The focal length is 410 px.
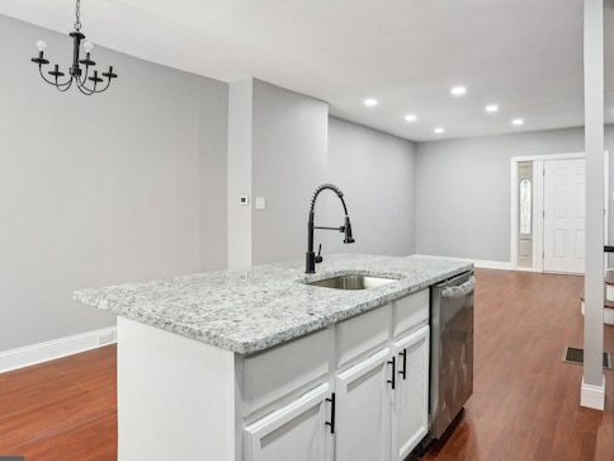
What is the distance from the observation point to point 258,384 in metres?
1.15

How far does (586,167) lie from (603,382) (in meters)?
1.32

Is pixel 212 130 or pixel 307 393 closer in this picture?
pixel 307 393

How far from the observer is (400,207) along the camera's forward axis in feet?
25.6

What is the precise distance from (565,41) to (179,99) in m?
3.55

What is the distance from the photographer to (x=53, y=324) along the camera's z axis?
11.4 feet

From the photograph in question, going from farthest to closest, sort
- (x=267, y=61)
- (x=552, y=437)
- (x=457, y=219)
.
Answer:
(x=457, y=219) > (x=267, y=61) > (x=552, y=437)

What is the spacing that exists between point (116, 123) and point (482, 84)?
3721 millimetres

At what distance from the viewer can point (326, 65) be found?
3892 mm

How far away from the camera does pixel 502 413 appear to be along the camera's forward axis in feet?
7.85

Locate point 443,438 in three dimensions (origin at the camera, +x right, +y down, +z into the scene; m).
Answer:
(0.73, 1.10, 2.16)

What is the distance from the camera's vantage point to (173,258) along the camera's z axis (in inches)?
165

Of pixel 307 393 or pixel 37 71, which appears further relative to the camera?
pixel 37 71

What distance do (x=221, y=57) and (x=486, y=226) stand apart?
5.73m

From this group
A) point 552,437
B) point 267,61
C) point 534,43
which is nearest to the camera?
point 552,437

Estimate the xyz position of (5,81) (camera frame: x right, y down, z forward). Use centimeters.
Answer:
(-217, -108, 313)

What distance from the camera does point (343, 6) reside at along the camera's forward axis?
2.73 metres

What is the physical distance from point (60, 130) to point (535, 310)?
16.5 ft

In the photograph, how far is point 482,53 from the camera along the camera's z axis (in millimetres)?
3463

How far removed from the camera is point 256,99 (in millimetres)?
4436

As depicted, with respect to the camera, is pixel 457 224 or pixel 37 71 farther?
pixel 457 224

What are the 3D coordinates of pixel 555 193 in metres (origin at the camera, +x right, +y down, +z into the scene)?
(4.29, -0.64, 6.71)

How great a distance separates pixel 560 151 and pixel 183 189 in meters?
6.10
